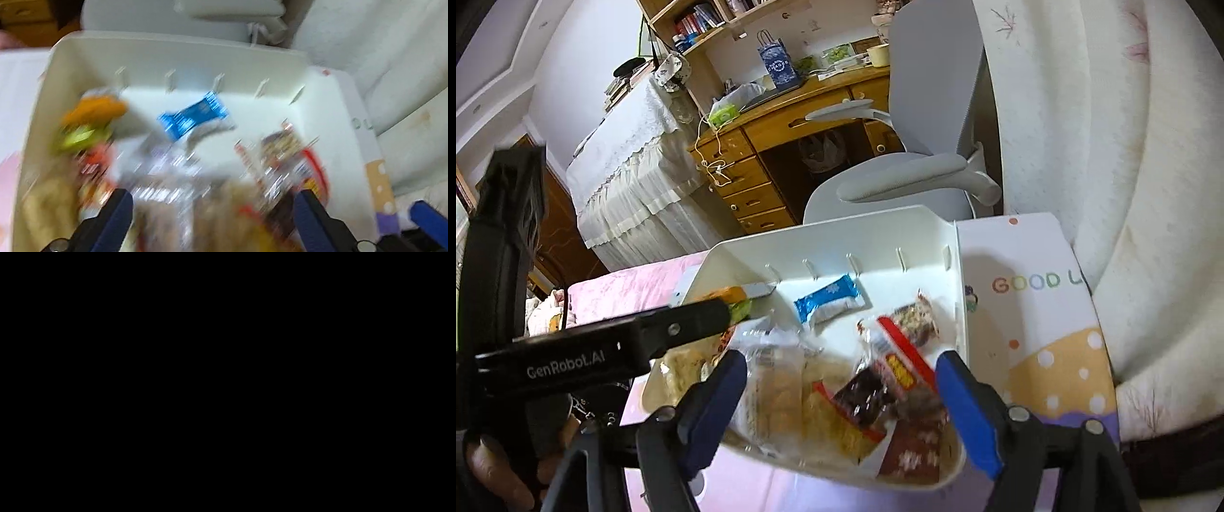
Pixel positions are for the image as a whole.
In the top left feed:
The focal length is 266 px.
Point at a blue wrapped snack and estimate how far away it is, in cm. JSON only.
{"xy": [193, 116], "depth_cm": 29.8}
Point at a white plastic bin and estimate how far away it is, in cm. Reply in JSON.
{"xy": [177, 62], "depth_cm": 29.0}
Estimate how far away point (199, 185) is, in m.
0.20
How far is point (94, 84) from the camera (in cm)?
30.0
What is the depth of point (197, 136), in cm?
31.0
